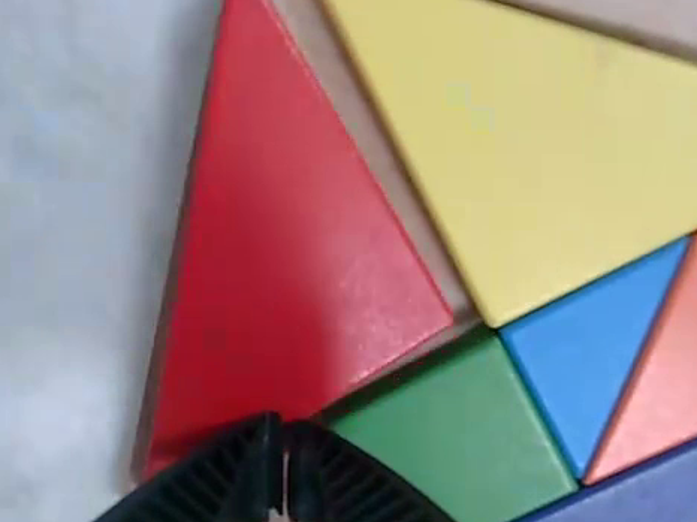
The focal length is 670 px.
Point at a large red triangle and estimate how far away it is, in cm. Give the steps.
Pixel: (284, 281)
Opposite edges: (185, 220), (419, 259)
Apparent span = sqrt((419 - 185)^2 + (259 - 220)^2) = 237 px
Real span ≈ 4.0 cm
Depth = focal length * real span / apparent span = 670 * 4.0 / 237 = 11.3 cm
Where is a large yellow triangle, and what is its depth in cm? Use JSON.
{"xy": [552, 133], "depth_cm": 10.5}
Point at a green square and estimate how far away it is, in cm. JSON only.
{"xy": [455, 433], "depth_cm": 12.2}
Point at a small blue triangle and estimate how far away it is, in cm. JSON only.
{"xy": [584, 350], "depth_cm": 11.6}
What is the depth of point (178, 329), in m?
0.118
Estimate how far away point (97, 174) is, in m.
0.114
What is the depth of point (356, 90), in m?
0.107
